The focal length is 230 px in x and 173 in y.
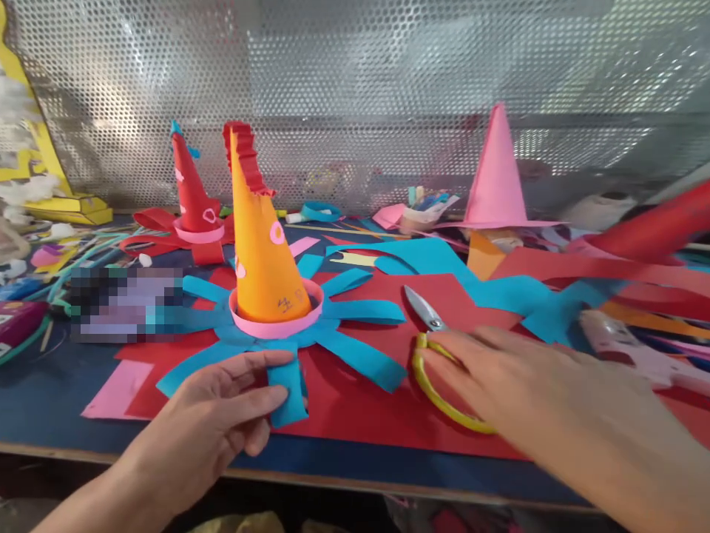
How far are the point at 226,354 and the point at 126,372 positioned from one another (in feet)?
0.350

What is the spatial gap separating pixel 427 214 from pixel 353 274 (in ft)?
0.834

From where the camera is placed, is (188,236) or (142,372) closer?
(142,372)

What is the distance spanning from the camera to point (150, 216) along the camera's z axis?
0.380 m

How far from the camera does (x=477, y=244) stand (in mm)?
493

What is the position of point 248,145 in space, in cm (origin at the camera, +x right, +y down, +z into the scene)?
(-6.8, -10.7, 14.0)

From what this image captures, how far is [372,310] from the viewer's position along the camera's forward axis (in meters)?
0.316

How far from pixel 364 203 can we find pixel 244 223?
1.756 feet

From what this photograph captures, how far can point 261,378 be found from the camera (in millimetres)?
201

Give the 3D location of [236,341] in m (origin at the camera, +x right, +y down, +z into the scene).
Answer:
(-0.124, 0.110, 0.229)

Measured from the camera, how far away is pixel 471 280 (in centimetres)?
42.3

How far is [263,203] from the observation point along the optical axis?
171 mm

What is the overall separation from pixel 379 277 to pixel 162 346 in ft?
1.071

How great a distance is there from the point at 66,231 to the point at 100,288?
0.901ft

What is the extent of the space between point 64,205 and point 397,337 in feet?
2.411

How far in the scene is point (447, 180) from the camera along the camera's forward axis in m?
0.725

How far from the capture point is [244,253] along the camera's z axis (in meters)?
0.192

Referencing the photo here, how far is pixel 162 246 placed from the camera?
36.0cm

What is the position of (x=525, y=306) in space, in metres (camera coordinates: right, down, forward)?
(0.204, 0.068, 0.389)
